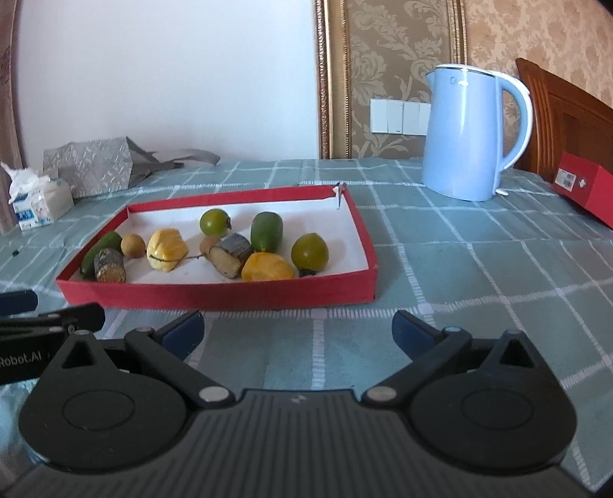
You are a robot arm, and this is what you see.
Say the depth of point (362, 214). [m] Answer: About 0.389 metres
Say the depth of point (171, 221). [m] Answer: About 0.383 metres
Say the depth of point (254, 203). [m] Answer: About 0.382 metres
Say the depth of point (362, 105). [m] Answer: About 0.654 metres
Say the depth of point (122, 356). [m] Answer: About 0.076 metres
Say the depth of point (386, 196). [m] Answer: About 0.442 metres
